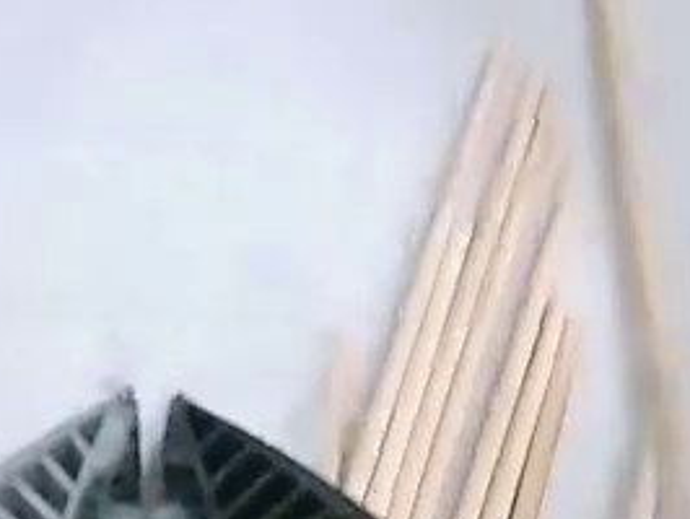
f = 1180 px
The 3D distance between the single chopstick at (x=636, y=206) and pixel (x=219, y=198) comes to 0.106 metres.
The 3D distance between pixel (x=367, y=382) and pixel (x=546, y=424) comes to 0.044 metres.
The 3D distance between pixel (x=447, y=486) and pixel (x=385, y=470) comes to 0.015 metres.
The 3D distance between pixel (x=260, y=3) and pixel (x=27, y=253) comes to 0.095 metres.
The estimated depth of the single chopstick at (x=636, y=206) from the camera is 0.310 metres.
